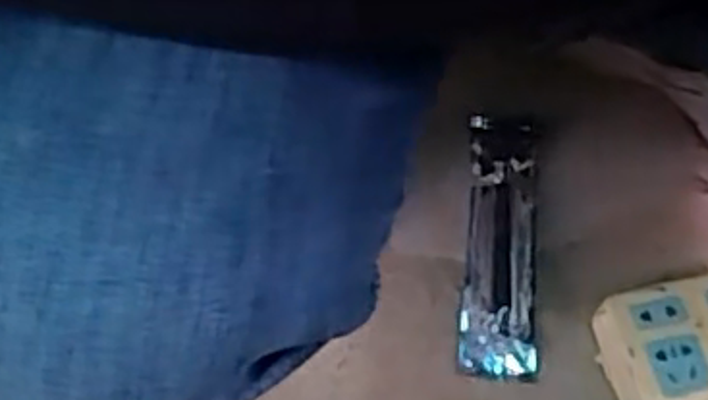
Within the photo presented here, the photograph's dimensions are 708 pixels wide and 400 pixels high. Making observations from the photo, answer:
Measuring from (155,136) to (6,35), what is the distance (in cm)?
4.6

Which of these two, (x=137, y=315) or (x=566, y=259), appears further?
(x=566, y=259)

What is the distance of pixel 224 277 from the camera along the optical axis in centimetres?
27.1

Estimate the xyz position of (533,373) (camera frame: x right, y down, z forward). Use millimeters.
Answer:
(110, 106, 689)

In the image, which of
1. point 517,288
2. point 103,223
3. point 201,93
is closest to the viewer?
point 103,223

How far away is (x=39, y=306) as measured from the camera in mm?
255

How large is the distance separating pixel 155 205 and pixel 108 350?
0.115 ft

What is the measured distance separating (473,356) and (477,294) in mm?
39

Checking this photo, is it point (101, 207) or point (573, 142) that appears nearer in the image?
point (101, 207)

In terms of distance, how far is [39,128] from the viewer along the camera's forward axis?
26.2cm

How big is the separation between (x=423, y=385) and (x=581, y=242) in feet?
0.469

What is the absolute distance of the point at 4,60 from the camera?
271mm

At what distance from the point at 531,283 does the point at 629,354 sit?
0.260 feet

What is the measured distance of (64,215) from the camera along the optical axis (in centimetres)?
25.7

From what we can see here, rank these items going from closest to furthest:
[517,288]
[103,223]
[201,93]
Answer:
1. [103,223]
2. [201,93]
3. [517,288]

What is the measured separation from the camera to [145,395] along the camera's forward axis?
0.876 feet

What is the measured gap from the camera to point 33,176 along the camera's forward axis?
257mm

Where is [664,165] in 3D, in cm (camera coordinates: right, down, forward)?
(21.3, -2.4, 76.2)

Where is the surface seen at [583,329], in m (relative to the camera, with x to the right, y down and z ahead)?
(0.145, 0.081, 0.707)

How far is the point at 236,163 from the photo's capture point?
0.281m

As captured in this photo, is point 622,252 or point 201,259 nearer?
point 201,259

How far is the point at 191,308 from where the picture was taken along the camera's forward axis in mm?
265

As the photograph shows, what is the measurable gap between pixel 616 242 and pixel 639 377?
105mm
